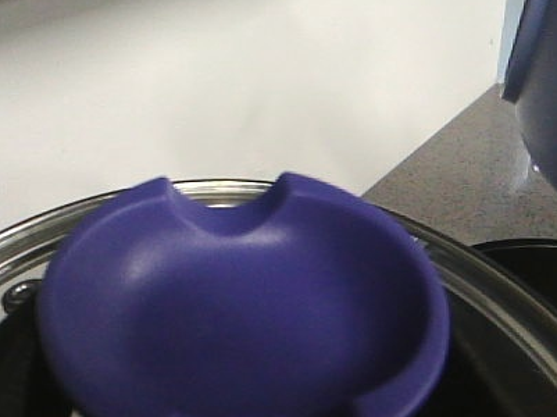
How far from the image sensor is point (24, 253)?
0.582 feet

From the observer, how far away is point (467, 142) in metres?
0.76

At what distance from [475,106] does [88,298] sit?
79.0 cm

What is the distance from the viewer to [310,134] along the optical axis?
564mm

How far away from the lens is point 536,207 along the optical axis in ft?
2.13

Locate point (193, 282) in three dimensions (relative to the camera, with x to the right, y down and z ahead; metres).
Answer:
(-0.014, 0.012, 0.114)

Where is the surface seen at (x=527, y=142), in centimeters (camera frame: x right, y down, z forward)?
(9.2, -2.5, 26.0)

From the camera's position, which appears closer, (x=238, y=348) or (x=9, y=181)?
(x=238, y=348)

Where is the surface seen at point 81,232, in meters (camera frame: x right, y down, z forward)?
(-0.032, 0.004, 0.113)

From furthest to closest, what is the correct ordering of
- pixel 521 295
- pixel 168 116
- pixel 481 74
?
pixel 481 74, pixel 168 116, pixel 521 295

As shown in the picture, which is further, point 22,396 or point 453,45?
point 453,45

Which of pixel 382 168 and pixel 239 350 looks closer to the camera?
pixel 239 350

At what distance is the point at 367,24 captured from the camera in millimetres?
582

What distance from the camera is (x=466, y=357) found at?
10.6 cm

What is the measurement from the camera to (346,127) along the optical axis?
0.61 m

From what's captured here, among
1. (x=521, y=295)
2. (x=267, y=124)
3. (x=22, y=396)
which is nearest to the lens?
(x=22, y=396)

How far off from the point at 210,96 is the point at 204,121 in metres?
0.02

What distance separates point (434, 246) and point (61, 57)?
0.749ft

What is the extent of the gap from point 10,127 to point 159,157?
111 millimetres

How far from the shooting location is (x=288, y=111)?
20.76 inches

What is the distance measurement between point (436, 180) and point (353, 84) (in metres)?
0.16

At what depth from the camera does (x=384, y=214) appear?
0.12 metres

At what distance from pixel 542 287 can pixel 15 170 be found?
0.30m
